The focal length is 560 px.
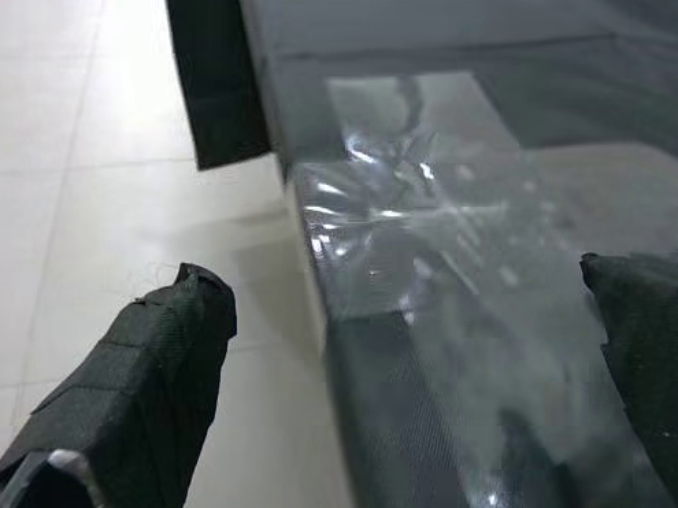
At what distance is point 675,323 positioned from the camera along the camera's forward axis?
74 mm

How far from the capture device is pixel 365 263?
151mm

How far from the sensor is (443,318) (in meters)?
0.137

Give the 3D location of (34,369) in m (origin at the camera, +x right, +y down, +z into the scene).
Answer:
(-0.431, 0.163, 0.812)

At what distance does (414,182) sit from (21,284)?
0.905 m

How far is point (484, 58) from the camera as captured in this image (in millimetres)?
232

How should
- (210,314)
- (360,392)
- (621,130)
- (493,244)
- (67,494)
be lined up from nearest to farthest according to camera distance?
1. (67,494)
2. (210,314)
3. (360,392)
4. (493,244)
5. (621,130)

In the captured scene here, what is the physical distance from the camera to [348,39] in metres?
0.242

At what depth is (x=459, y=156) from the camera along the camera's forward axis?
0.600 feet

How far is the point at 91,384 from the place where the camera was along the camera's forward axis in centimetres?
6.9

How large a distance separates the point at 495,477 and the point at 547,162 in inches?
4.34

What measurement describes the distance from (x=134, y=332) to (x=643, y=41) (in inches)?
10.45

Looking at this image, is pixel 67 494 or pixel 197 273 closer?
pixel 67 494

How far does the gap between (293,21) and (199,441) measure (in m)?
0.214

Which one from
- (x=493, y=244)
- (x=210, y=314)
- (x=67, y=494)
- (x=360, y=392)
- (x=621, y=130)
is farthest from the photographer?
(x=621, y=130)

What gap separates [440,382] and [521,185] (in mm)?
77

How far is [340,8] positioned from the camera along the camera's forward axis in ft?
0.860

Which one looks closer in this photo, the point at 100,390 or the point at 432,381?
the point at 100,390

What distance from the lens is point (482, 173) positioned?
176 mm

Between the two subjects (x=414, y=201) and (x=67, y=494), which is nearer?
(x=67, y=494)

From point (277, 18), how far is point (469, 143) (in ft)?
0.400

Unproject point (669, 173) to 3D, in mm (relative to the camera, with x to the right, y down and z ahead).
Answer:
(111, -27, 178)

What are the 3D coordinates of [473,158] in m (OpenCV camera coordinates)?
(0.045, -0.032, 0.182)
